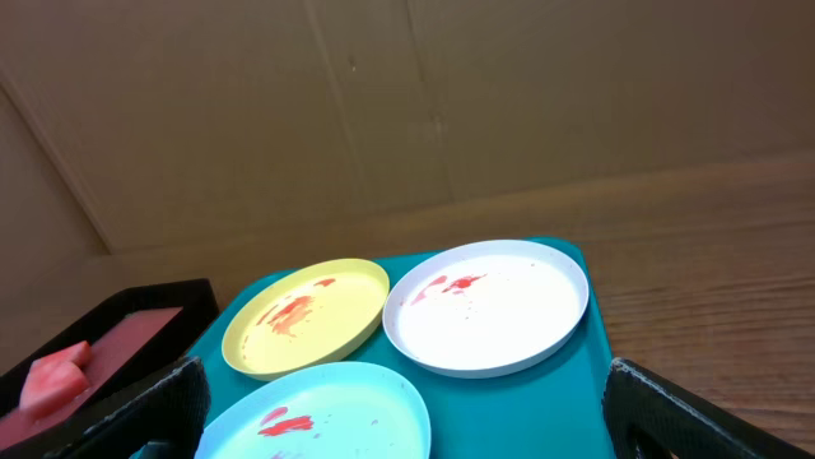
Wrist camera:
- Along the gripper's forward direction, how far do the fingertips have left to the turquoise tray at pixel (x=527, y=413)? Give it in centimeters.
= 13
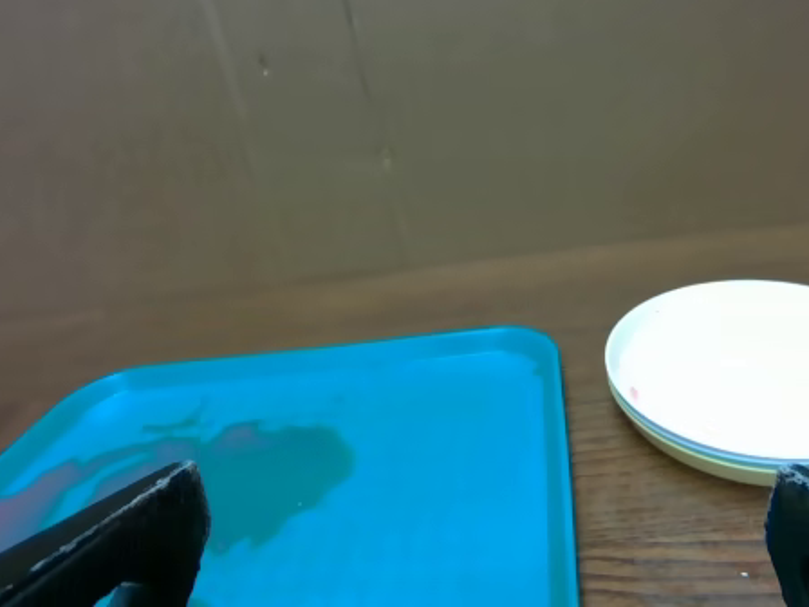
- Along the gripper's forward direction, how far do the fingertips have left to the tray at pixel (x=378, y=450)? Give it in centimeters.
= 23
